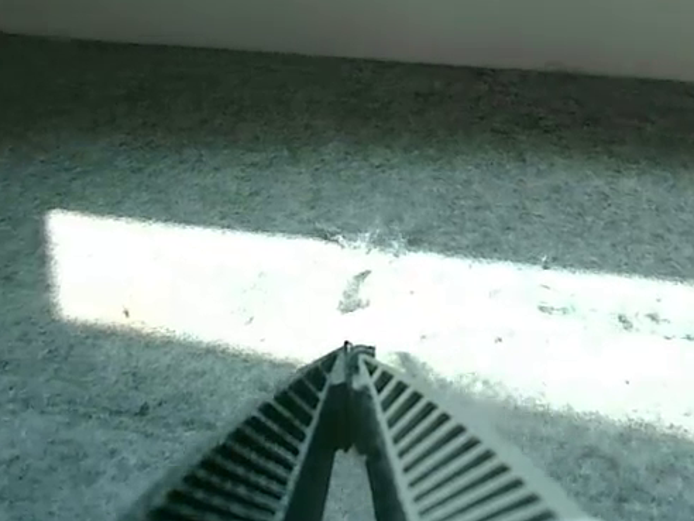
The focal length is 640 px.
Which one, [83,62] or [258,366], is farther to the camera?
[83,62]

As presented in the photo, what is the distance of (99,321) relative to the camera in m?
0.283

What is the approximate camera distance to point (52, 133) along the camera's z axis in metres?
0.393

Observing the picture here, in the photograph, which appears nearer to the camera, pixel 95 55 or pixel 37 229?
pixel 37 229

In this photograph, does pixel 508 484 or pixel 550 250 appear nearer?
pixel 508 484

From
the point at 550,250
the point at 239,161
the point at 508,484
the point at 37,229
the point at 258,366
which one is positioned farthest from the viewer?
the point at 239,161

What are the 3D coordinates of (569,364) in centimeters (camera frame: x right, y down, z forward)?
(9.0, 4.2, 25.2)

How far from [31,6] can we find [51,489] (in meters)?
0.383

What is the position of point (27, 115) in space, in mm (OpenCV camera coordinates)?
(-197, -90, 408)

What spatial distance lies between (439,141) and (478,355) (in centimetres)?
15.5

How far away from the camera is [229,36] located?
0.458 metres

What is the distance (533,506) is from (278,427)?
0.044m

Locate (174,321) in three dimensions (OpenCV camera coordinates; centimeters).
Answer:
(-7.5, 2.6, 28.1)

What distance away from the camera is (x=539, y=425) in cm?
23.4

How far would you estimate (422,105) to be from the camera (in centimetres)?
39.9

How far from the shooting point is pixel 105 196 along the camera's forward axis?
13.64 inches

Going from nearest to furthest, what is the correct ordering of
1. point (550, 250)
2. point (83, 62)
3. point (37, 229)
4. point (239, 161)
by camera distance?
point (550, 250) → point (37, 229) → point (239, 161) → point (83, 62)

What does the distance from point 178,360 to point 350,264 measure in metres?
0.088

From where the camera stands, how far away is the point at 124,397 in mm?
254

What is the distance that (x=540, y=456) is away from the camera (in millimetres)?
225

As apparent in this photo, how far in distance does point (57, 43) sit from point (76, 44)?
0.051ft

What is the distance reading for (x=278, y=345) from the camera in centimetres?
26.8

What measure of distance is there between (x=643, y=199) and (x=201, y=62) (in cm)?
30.4
